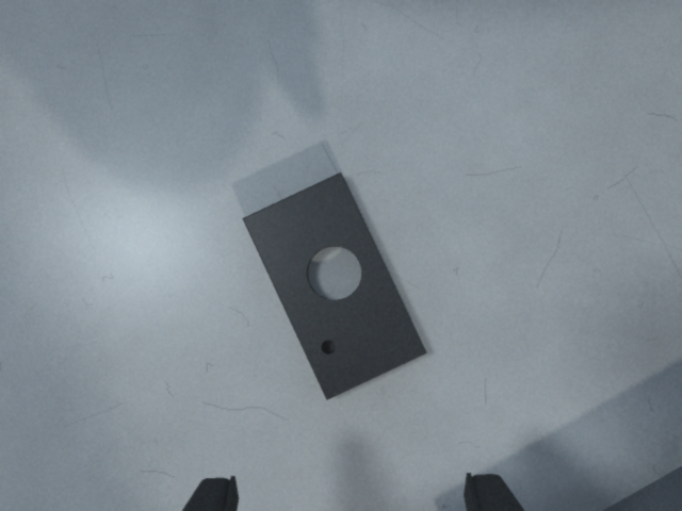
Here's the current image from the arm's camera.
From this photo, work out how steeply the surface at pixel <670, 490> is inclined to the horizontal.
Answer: 90°.
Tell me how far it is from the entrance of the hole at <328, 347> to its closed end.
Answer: 0.6 centimeters.
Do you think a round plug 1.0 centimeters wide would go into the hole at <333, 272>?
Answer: Yes.
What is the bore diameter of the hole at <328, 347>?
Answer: 0.5 centimeters.
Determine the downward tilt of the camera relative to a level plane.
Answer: 87°.
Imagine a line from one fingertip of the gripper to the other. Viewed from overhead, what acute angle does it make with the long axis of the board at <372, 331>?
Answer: 66°.
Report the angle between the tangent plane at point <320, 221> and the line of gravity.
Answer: 90°.
